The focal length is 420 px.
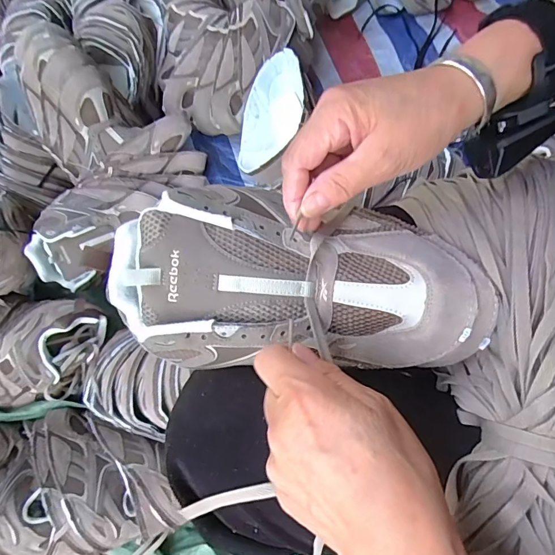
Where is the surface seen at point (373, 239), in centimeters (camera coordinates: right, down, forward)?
(6.8, -2.7, 29.6)

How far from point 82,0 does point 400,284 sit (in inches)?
36.64

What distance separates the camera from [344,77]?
0.977 m

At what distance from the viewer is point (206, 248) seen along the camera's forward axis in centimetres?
27.3

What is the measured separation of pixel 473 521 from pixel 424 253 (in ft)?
0.531

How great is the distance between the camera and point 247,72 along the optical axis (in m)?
0.816

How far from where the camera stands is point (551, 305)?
24.5cm

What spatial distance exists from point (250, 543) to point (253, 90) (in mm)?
769

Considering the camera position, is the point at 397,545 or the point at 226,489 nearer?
the point at 397,545

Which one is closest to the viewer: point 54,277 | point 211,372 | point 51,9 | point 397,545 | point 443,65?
point 397,545

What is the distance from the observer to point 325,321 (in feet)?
0.922

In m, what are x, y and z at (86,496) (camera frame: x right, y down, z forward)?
(-0.275, 0.317, 0.606)

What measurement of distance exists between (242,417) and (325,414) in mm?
98

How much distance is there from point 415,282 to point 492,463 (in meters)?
0.114

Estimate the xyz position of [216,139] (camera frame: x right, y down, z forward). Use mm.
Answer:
(-133, -302, 916)

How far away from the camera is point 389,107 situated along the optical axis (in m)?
0.233

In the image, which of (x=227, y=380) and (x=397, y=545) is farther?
(x=227, y=380)

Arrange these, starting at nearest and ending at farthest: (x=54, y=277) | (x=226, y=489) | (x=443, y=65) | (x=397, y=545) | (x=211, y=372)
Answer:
(x=397, y=545)
(x=443, y=65)
(x=226, y=489)
(x=211, y=372)
(x=54, y=277)

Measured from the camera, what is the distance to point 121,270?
32.2 cm

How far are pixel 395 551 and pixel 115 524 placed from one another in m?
0.571

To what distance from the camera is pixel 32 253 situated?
28.75 inches

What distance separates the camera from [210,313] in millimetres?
277

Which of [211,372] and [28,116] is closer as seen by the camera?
[211,372]
